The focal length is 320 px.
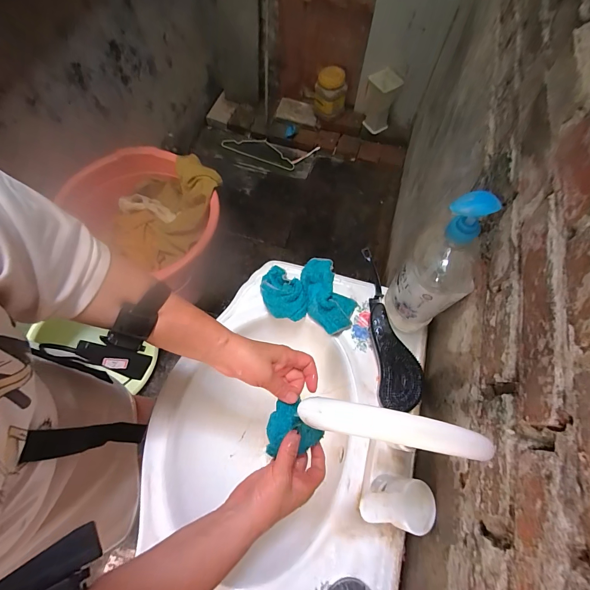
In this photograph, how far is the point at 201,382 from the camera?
0.557m

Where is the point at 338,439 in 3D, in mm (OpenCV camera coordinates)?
(78, 257, 569)

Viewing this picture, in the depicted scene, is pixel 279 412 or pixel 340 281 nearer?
pixel 279 412

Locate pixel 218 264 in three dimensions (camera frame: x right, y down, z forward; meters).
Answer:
(-0.351, -0.139, 1.467)

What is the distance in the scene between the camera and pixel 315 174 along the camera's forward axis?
1700 mm

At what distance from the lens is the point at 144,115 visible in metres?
1.334

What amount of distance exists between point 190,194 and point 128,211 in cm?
23.5

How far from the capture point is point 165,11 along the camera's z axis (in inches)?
51.87

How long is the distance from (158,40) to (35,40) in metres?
0.624

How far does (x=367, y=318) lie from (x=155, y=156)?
35.76 inches

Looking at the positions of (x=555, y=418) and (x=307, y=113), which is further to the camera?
(x=307, y=113)

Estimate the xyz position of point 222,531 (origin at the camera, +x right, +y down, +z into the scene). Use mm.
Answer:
(-71, 233, 315)

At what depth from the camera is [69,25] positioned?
91.0 centimetres

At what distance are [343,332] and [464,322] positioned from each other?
19.6 cm

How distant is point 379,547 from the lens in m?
0.446

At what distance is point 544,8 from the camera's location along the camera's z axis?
1.586ft

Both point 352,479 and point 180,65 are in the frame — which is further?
point 180,65

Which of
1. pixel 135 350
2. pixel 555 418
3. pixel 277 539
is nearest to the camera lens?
pixel 555 418

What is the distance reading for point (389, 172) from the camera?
5.558 feet

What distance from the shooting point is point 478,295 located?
0.438m

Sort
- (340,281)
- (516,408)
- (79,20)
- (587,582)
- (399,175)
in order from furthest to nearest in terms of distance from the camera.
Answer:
(399,175)
(79,20)
(340,281)
(516,408)
(587,582)

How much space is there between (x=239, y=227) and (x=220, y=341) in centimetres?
122.5

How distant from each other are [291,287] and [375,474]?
313mm
